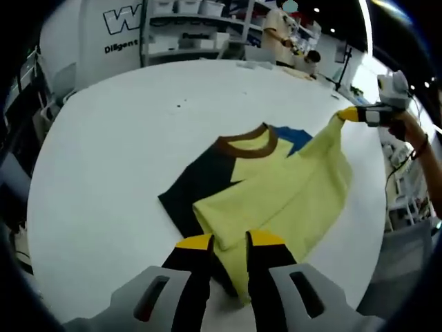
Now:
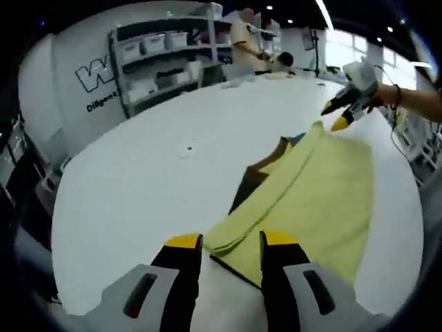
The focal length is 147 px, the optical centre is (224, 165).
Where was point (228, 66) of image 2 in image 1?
[253, 48]
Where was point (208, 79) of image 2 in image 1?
[231, 53]
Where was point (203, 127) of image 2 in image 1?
[200, 93]
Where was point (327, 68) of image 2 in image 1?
[351, 88]
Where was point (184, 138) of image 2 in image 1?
[180, 98]
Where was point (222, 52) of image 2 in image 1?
[253, 33]
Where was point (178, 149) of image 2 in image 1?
[171, 106]
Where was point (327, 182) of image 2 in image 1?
[288, 176]
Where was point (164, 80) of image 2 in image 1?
[187, 42]
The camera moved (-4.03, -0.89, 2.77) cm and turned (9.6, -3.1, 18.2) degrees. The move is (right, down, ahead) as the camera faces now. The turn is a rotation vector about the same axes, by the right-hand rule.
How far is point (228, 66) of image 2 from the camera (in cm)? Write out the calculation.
Match in image 1: (253, 48)
Lens distortion: too large to triangulate
Depth ≈ 109.8 cm
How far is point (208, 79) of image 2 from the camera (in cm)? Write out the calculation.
Match in image 1: (231, 53)
Lens distortion: too large to triangulate
Depth ≈ 159.1 cm
